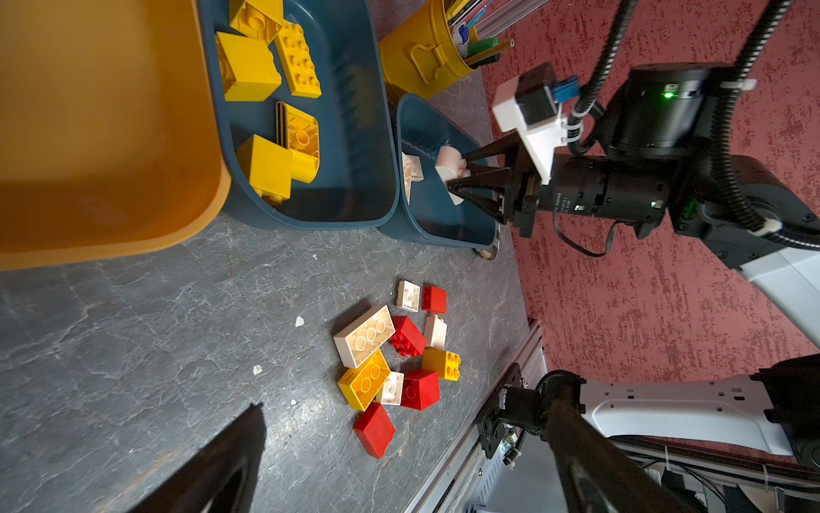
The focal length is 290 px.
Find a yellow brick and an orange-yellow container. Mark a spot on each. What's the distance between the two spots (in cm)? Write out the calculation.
Yellow brick: at (360, 383), depth: about 28.2 cm
Orange-yellow container: at (423, 63), depth: about 35.0 cm
Difference across the image: about 34.1 cm
Depth difference = 35.0 - 28.2 = 6.8 cm
Total distance = sqrt(difference across the image^2 + depth difference^2) = sqrt(34.1^2 + 6.8^2) = 34.8 cm
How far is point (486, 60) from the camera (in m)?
0.347
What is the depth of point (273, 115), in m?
0.265
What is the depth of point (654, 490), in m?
0.060
